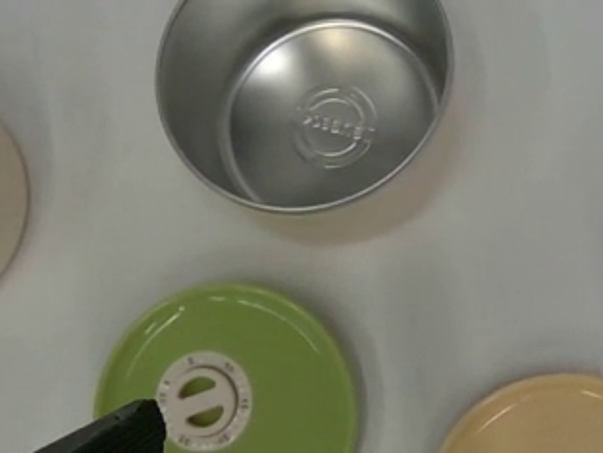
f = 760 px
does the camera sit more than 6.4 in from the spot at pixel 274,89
Yes
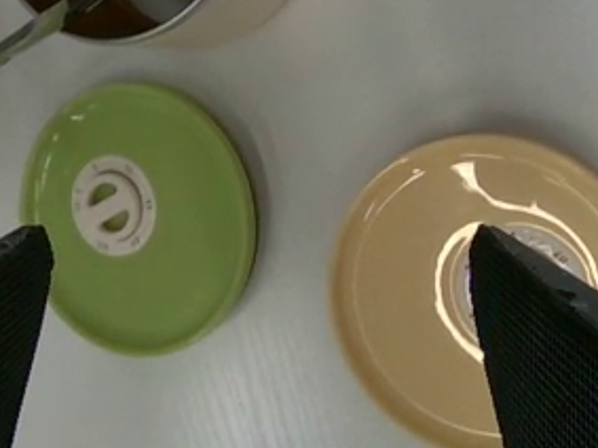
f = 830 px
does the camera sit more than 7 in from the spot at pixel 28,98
Yes
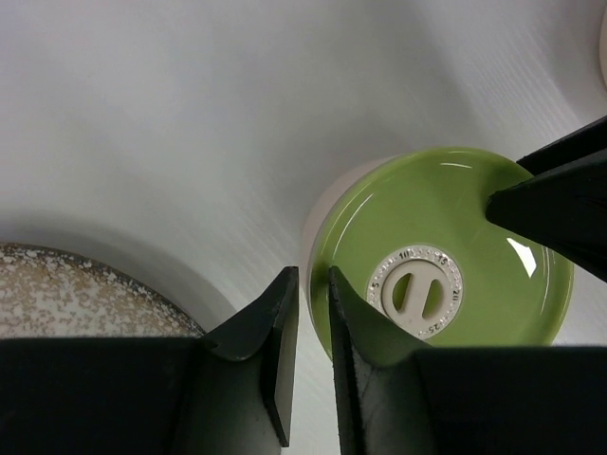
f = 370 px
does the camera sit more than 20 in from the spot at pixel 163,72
No
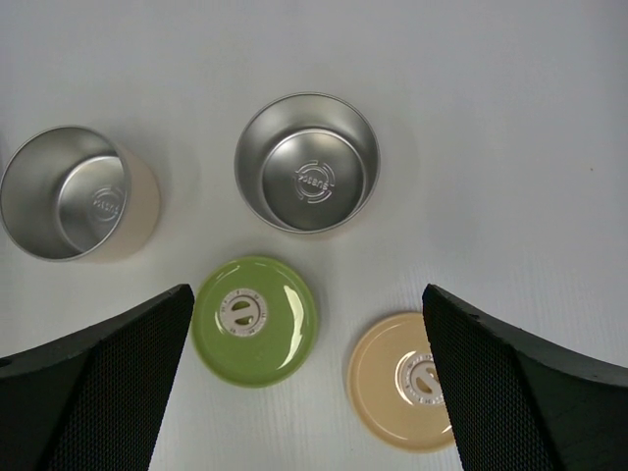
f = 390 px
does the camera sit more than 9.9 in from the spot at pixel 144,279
Yes
